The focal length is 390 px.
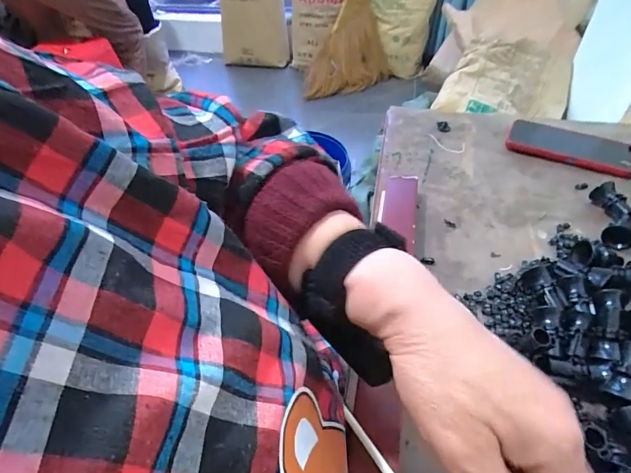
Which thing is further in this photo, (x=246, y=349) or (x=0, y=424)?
(x=246, y=349)

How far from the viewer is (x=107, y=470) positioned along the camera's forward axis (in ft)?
0.369

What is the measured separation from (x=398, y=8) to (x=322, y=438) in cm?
261.4

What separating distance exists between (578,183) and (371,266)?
473 mm

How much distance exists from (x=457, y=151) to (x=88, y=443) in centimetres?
58.5

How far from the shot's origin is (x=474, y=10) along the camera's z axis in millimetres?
1953

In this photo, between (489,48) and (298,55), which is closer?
(489,48)

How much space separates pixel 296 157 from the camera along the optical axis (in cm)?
25.7

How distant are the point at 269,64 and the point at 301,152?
2.343 meters

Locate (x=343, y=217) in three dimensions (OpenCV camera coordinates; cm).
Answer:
(1.6, -1.2, 23.7)

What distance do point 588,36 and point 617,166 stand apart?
1.484m

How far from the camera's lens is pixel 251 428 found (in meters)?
0.160

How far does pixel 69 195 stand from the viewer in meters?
0.152

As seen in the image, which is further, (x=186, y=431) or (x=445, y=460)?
(x=445, y=460)

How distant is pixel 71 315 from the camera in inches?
5.04

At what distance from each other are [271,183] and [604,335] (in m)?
0.314

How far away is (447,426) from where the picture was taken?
16.7cm

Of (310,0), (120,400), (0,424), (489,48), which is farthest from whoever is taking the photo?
(310,0)

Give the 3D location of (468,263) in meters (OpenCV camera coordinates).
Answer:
(0.170, 0.031, 0.445)

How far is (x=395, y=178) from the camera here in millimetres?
516

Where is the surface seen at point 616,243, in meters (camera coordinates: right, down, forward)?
(0.338, 0.008, 0.455)

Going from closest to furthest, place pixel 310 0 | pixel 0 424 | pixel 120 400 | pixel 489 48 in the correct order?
1. pixel 0 424
2. pixel 120 400
3. pixel 489 48
4. pixel 310 0

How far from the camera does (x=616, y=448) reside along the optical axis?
29.4 cm
